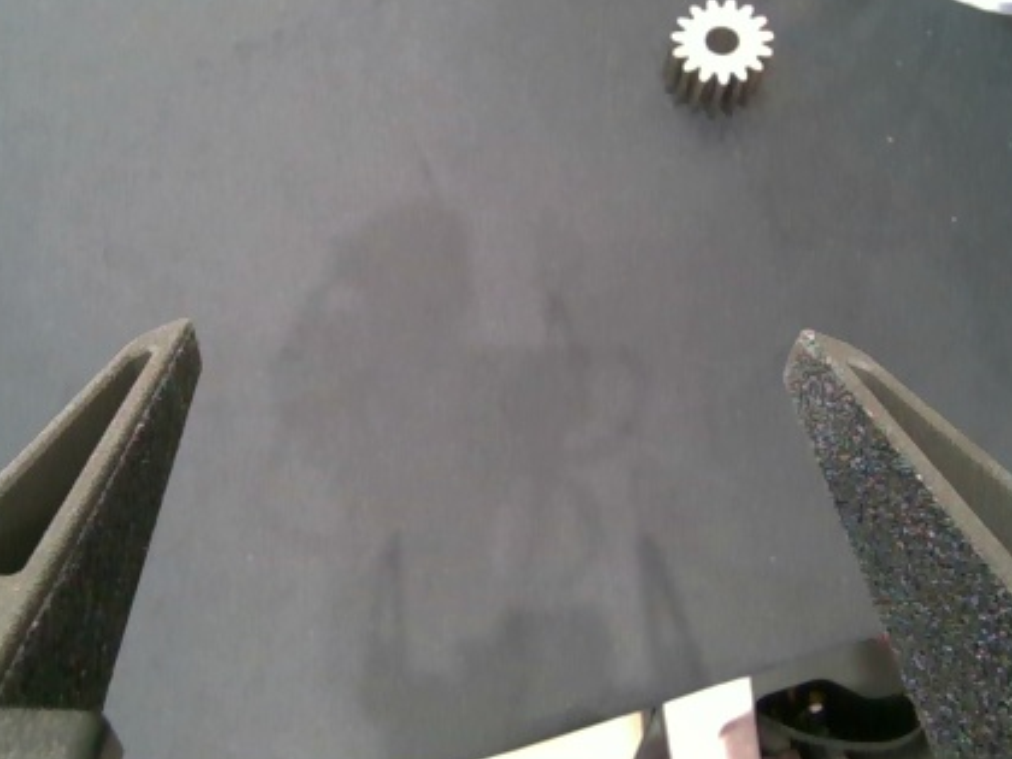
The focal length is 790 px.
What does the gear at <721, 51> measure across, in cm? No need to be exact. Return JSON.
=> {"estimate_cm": 4}
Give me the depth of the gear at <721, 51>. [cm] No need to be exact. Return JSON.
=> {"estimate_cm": 35}
